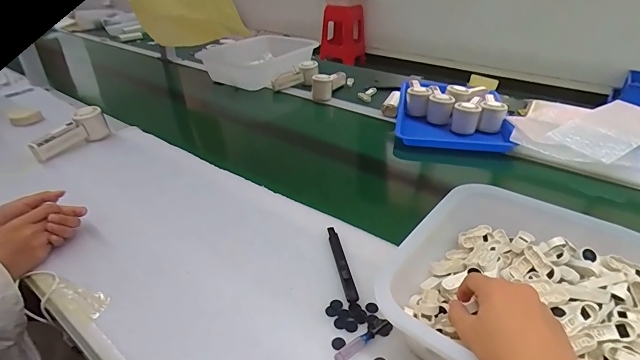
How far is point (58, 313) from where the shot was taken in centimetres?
44.3

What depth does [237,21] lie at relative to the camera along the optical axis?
21.98 inches

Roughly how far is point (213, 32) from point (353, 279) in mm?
442

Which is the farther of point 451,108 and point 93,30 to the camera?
point 93,30

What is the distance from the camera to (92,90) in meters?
2.14

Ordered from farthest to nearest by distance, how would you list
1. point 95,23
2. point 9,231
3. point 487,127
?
point 95,23 > point 487,127 > point 9,231

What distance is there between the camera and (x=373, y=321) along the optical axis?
16.70 inches

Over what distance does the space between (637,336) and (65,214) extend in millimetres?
681

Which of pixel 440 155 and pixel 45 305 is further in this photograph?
pixel 440 155

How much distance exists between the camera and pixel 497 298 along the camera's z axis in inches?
11.89

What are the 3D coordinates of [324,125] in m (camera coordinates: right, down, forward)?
(0.014, -0.157, 1.081)

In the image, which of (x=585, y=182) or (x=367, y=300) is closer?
(x=367, y=300)

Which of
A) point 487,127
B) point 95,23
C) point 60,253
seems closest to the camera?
point 60,253

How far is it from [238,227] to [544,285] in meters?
0.46

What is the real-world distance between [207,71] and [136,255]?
0.90 m

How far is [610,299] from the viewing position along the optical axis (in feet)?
1.25

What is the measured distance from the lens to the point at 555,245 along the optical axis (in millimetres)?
428

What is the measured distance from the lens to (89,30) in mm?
1788

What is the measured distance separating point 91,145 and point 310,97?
1.865ft

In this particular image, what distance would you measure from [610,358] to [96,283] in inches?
24.31

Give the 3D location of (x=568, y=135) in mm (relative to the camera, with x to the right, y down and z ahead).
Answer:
(489, -87, 734)

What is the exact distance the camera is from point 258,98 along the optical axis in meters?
1.16

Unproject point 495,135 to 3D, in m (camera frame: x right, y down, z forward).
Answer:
(0.395, -0.099, 0.840)
